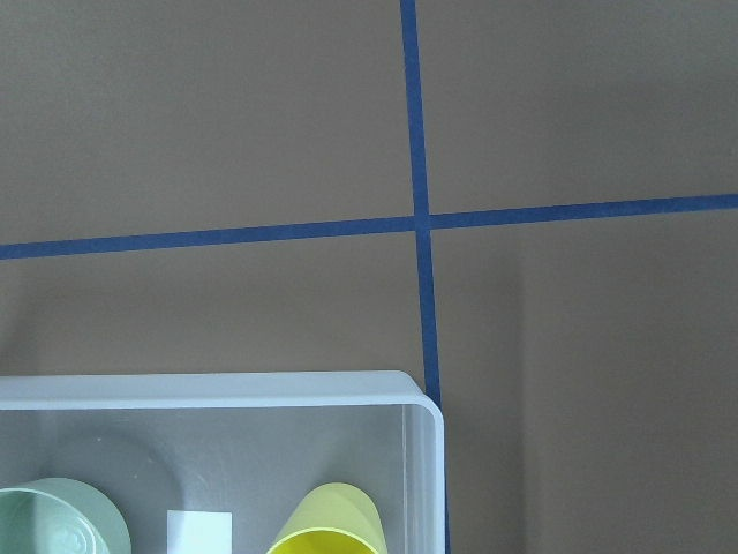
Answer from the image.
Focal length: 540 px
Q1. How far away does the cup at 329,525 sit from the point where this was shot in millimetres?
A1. 287 millimeters

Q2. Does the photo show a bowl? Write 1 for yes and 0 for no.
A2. 1

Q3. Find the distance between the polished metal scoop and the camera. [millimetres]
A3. Polished metal scoop not found

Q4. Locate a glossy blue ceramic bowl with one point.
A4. Glossy blue ceramic bowl not found

